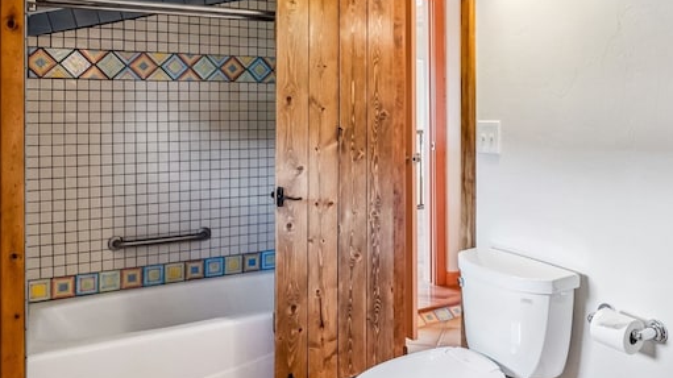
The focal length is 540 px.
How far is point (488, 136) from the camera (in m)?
2.078
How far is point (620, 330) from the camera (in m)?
1.494
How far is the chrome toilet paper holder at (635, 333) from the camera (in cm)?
150.7
